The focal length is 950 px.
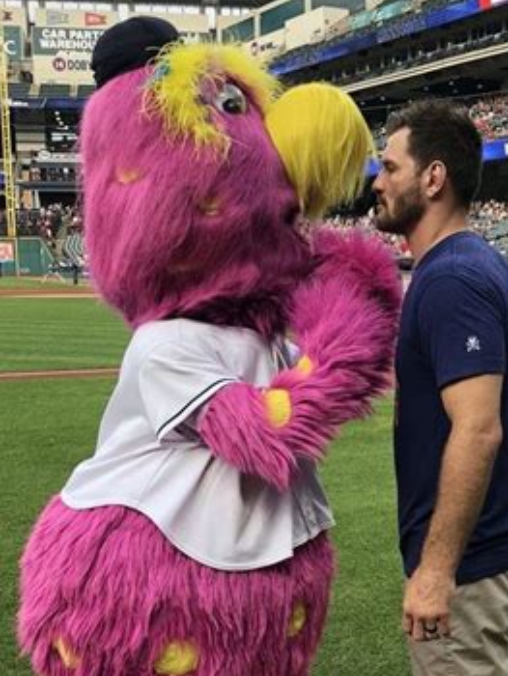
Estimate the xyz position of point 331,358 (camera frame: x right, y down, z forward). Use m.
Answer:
(0.17, 0.05, 2.11)

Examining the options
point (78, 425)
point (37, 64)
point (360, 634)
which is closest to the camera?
point (360, 634)

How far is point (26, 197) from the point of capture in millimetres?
66489

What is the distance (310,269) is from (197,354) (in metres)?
0.44

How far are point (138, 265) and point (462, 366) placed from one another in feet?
2.53

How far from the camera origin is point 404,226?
7.37 feet

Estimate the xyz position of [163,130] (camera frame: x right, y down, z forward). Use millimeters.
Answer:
(-196, -453, 2176)

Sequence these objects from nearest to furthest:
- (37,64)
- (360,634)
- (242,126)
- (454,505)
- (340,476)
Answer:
(454,505)
(242,126)
(360,634)
(340,476)
(37,64)

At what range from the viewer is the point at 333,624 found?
3868 millimetres

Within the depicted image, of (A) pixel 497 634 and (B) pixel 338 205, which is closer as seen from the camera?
(A) pixel 497 634

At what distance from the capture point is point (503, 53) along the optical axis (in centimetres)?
4191

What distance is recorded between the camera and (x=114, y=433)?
86.4 inches

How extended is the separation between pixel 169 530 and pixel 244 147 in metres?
0.88

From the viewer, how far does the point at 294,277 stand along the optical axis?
2.33 metres

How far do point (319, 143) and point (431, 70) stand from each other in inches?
1832

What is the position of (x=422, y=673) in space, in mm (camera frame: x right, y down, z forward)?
(374, 750, 2049)

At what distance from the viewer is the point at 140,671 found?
2.03 metres

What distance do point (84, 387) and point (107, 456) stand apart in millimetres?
8414

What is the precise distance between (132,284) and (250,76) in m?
0.62

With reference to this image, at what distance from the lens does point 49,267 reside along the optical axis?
152 ft

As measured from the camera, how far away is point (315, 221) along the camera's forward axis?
240 centimetres

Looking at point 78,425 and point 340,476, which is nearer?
point 340,476
